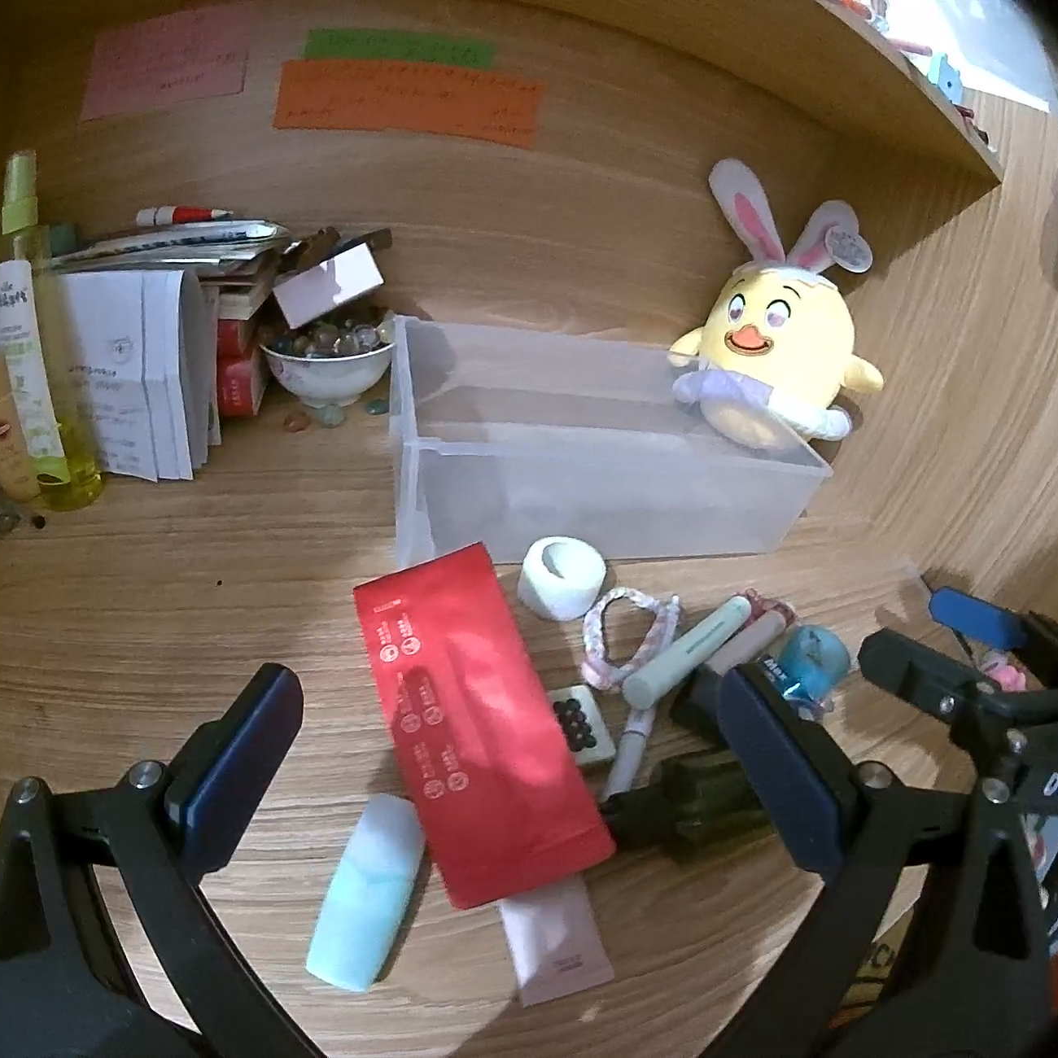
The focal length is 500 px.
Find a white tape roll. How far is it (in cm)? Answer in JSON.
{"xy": [561, 574], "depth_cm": 24.7}
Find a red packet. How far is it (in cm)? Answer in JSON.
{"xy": [499, 791], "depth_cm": 14.0}
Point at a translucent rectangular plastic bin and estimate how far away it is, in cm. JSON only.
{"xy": [630, 465], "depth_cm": 22.8}
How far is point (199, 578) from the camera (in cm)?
21.4
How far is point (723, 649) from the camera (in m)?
0.225
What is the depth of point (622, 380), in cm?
37.5
